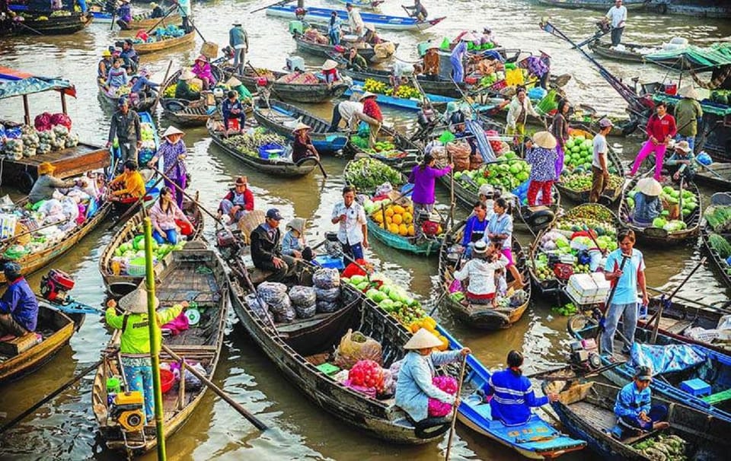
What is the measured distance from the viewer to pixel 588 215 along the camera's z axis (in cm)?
1434

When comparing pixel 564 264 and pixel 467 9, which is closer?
pixel 564 264

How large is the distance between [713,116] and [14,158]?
14.7 meters

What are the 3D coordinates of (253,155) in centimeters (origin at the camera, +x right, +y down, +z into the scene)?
(-245, -164, 1842)

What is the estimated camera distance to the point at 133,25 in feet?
106

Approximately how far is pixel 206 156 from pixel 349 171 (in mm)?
4714

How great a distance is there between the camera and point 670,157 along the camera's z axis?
17.3 m

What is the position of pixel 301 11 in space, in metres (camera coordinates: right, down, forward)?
(-2.53, -8.72, 33.50)

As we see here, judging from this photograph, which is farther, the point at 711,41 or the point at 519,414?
the point at 711,41

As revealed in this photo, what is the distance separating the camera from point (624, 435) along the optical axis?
8.89 m

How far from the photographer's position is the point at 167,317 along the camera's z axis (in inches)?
379

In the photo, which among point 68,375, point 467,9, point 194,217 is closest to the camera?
point 68,375

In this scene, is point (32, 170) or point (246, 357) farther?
point (32, 170)

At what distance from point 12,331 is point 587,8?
107 feet

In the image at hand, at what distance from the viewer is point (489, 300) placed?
11.8 meters

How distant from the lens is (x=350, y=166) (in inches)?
659

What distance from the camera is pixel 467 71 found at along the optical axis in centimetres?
2338

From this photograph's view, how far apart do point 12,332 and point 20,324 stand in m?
0.15

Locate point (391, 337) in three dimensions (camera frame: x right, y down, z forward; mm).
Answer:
(318, 1336, 10531)

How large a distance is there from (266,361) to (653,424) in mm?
5108

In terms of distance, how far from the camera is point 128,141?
55.8 ft

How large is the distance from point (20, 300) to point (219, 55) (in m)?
20.8

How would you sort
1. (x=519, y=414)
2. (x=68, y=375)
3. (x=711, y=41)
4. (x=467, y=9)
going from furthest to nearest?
1. (x=467, y=9)
2. (x=711, y=41)
3. (x=68, y=375)
4. (x=519, y=414)
